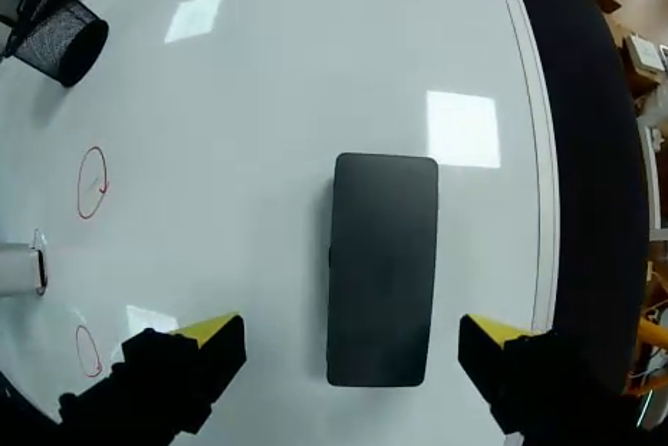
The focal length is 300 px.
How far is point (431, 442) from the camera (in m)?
0.157
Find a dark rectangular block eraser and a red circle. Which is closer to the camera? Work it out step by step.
Dark rectangular block eraser: at (387, 194), depth ≈ 13.8 cm
Red circle: at (86, 216), depth ≈ 18.2 cm
Comparison: 13.8 < 18.2
Closer: dark rectangular block eraser
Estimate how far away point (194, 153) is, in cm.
18.1
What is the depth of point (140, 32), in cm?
19.5
